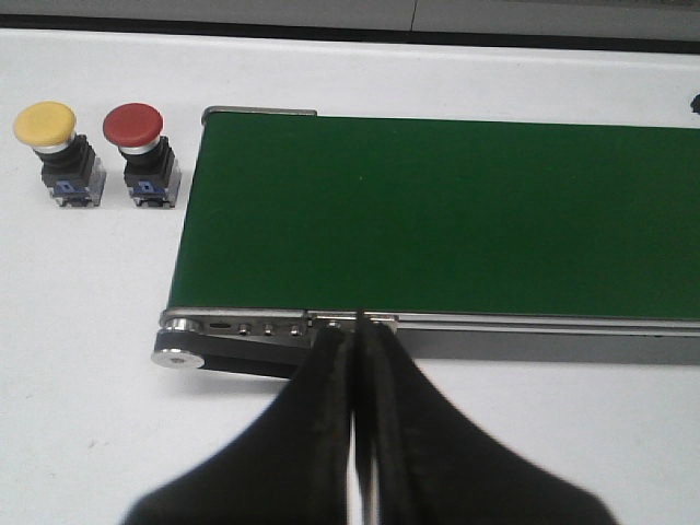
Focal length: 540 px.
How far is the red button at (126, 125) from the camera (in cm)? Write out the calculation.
Physical span ≈ 3.8 cm
Opposite edges: (103, 125), (162, 125)
Span in the image = 162 − 103 = 59 px
Distance = focal length × physical span ÷ span in the image = 540 × 3.8 ÷ 59 = 34.8 cm
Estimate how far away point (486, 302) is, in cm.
30.9
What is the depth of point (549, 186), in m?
0.357
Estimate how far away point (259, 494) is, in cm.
5.5
